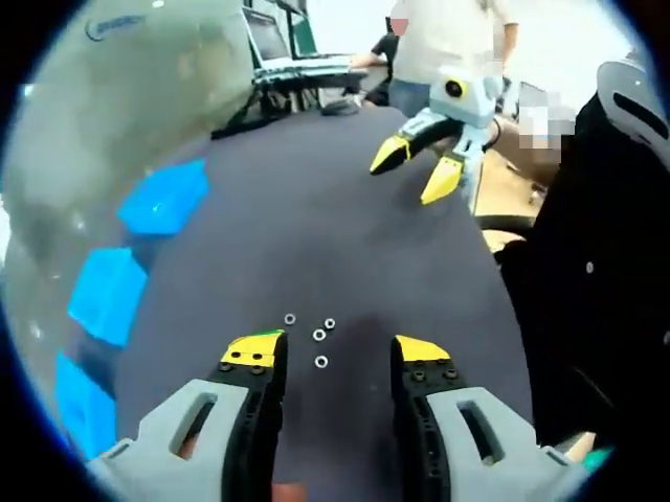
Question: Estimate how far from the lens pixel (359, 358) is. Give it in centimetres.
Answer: approx. 15.2 cm

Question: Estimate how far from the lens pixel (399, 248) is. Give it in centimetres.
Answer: approx. 21.8 cm

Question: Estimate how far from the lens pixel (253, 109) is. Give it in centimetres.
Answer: approx. 55.0 cm

